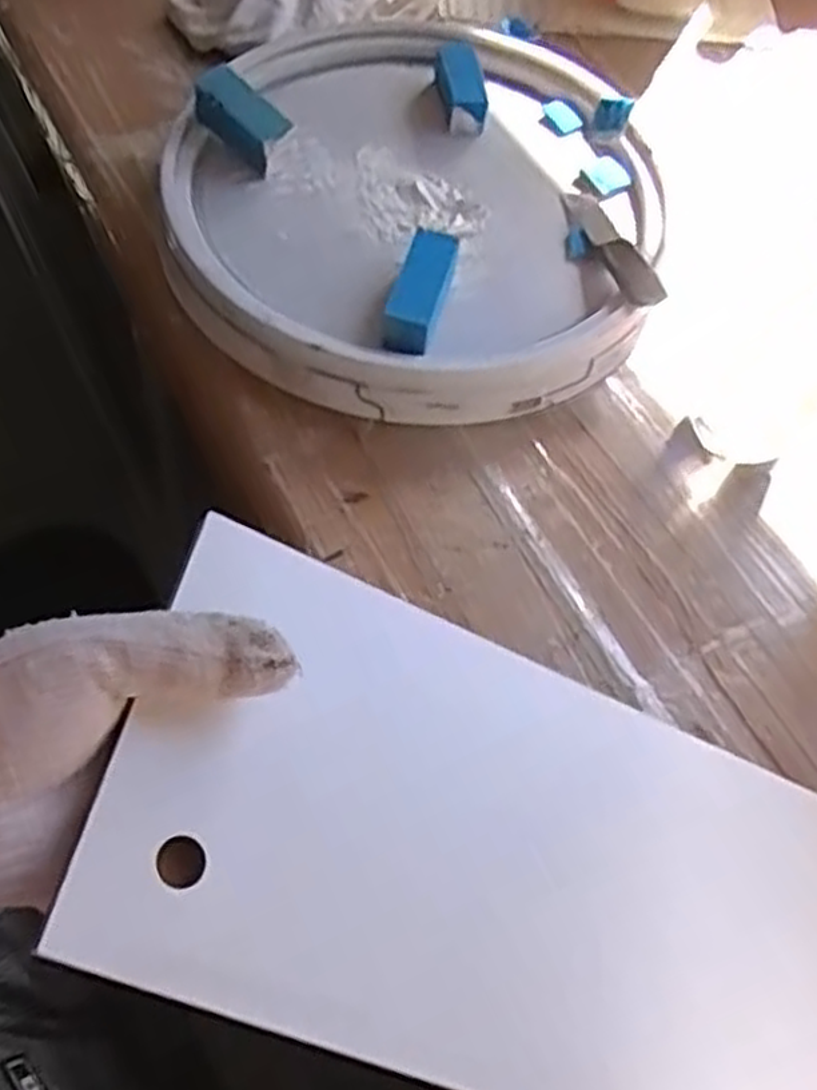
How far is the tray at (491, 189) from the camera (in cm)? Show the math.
Endpoints: (159, 218), (666, 218)
Physical span ≈ 29.5 cm
Span in the image = 666 - 159 = 507 px
Focal length ≈ 930 px
Distance from the camera = focal length * physical span / span in the image = 930 * 29.5 / 507 = 54.1 cm
